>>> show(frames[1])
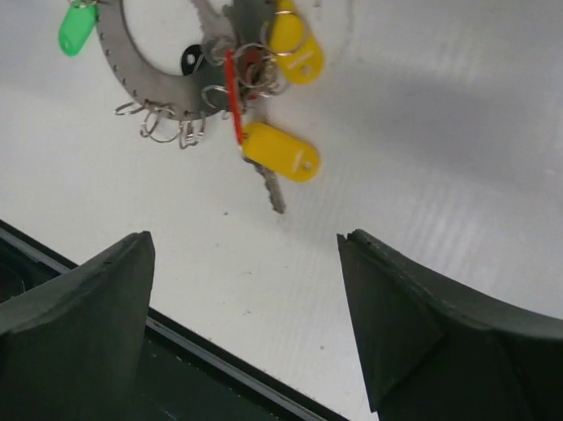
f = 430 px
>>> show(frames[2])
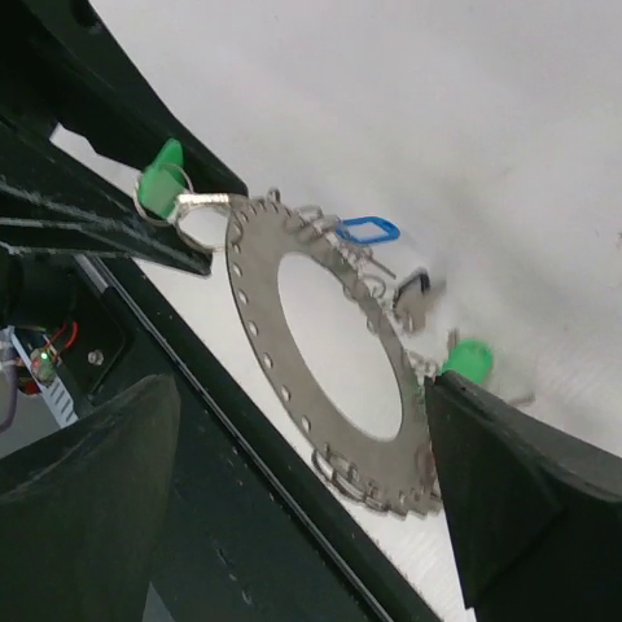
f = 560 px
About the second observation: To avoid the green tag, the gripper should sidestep right.
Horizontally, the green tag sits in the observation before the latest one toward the left.
